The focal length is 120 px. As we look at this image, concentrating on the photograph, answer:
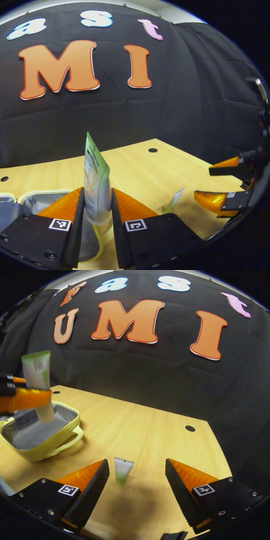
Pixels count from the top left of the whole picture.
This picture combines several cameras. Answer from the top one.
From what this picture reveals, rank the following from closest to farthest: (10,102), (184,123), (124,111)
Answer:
(10,102) → (124,111) → (184,123)

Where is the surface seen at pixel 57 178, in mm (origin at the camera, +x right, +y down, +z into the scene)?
(-337, 230, 427)

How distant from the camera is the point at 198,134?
887 millimetres

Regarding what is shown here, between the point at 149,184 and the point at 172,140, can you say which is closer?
the point at 149,184

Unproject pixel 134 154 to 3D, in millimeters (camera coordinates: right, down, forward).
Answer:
(-2, 125, 662)

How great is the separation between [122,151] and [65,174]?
350 mm

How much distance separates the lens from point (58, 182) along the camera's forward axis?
40.3 cm

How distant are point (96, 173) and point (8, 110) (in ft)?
2.032

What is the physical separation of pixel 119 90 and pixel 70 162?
1.701 ft

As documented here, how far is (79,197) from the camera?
0.102m

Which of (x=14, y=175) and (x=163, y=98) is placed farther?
(x=163, y=98)

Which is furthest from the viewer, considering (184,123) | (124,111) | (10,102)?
(184,123)

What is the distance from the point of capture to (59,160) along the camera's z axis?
57.5 cm

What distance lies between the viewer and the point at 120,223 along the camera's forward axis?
6.8 cm

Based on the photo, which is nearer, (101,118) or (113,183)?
(113,183)

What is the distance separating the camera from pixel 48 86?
1.280ft

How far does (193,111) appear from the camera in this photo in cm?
82.1

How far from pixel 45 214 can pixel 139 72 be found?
0.730m

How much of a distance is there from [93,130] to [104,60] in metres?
0.425

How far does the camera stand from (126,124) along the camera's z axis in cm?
69.3

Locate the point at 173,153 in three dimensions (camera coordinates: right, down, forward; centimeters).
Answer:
(22.9, 11.8, 66.2)

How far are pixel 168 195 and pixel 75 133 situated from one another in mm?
538

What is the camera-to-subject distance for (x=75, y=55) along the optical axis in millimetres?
390
